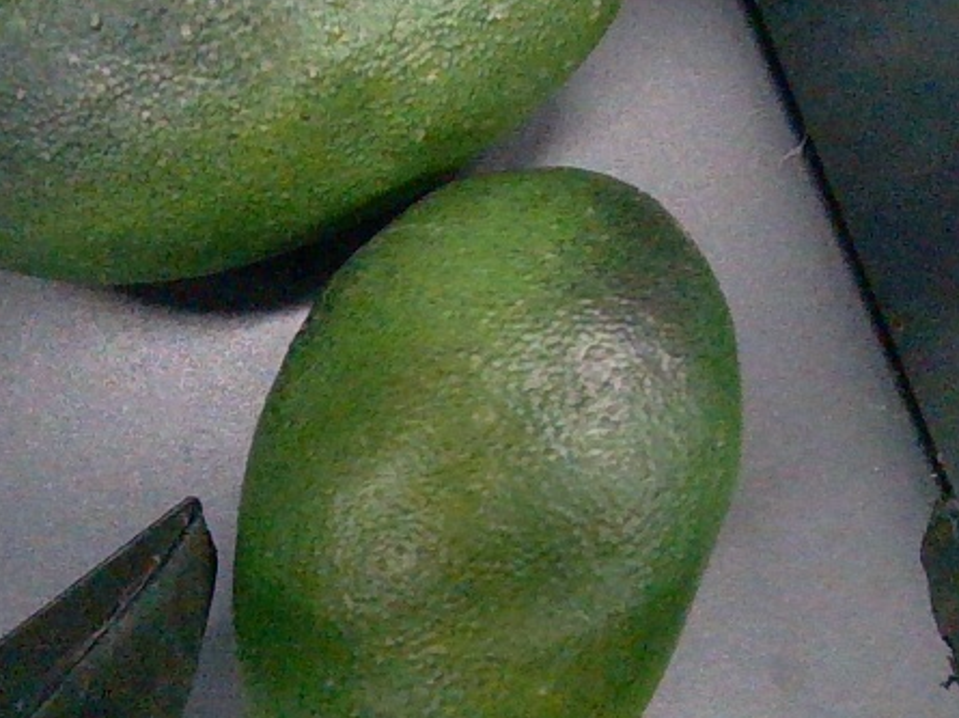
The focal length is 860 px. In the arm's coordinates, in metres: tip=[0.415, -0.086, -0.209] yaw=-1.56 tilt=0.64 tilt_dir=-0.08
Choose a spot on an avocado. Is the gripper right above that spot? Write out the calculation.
Avocado: at (490, 516)
Going straight down, the gripper lands at: (547, 522)
Error right in the picture ≈ -0.008 m
Error up in the picture ≈ 0.002 m
Picture right, in the arm's axes = (cos(yaw), sin(yaw)) = (cos(-1.56), sin(-1.56)) = (0.011, -1.000)
Picture up, in the arm's axes = (-sin(yaw), cos(yaw)) = (1.000, 0.011)
Move = error right · picture right + error up · picture up = -0.008 · (0.011, -1.000) + 0.002 · (1.000, 0.011) = (0.002, 0.008) m
Goal = tip + move = (0.415, -0.086) + (0.002, 0.008) = (0.417, -0.078) m
Distance to move = √(0.002² + 0.008²) = 0.008 m
Lined up (within 0.02 m)? 0.008 < 0.02, so yes
